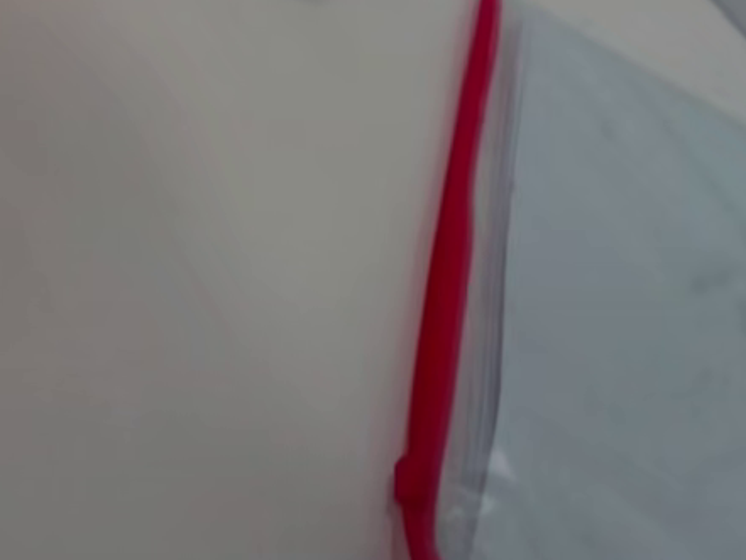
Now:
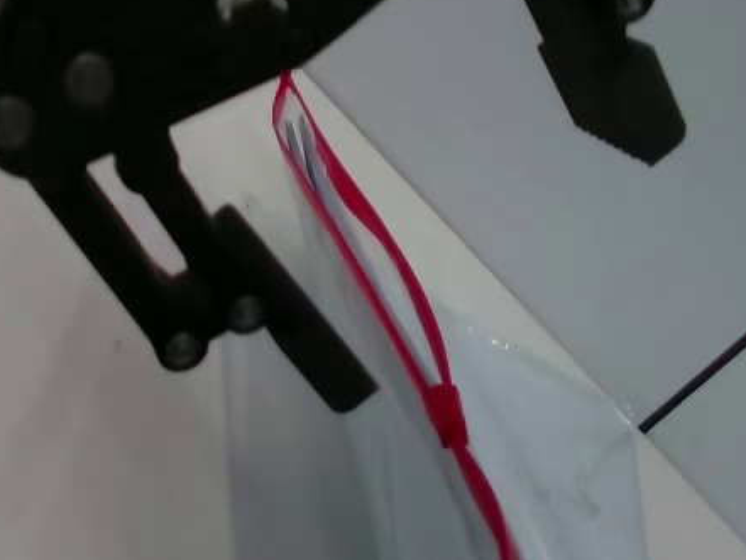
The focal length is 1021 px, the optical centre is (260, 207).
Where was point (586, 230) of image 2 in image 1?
out of view
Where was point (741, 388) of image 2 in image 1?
out of view
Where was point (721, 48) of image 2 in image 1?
out of view
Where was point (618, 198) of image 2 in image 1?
out of view
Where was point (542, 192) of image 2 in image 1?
out of view
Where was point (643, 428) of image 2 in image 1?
out of view
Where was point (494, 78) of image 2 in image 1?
out of view
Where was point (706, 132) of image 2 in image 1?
out of view
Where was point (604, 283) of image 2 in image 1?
out of view
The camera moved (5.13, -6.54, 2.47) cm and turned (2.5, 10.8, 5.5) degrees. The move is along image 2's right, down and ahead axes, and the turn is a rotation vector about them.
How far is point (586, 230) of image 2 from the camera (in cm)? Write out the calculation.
Same point in image 1: out of view, so can't triangulate
Depth by eye ≈ 44.3 cm
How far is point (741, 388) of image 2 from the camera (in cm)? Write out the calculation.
Same point in image 1: out of view, so can't triangulate
Depth by eye ≈ 41.3 cm
